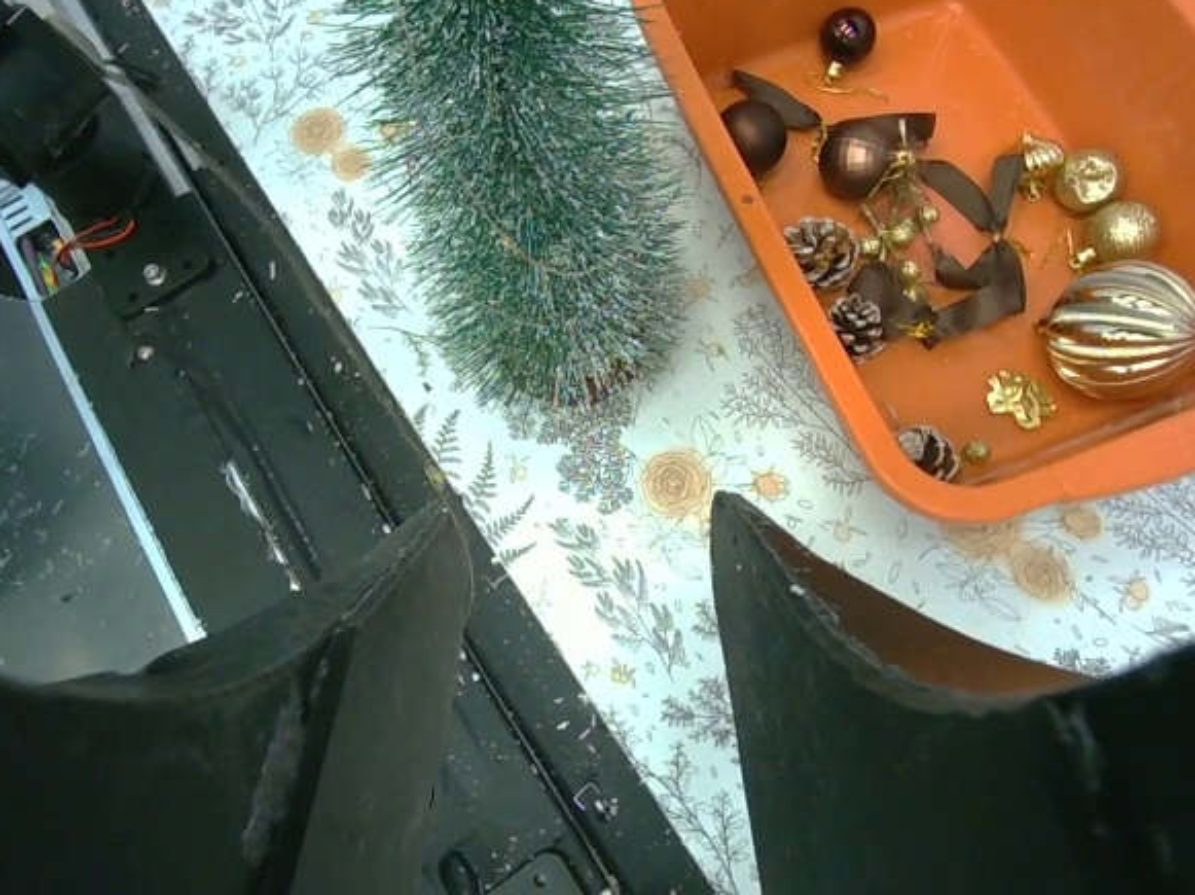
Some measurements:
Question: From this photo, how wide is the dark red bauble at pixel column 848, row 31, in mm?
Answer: about 37 millimetres

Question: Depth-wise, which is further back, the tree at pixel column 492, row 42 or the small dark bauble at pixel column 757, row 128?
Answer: the small dark bauble

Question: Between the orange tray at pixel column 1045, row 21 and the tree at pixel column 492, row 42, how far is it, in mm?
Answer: about 418 millimetres

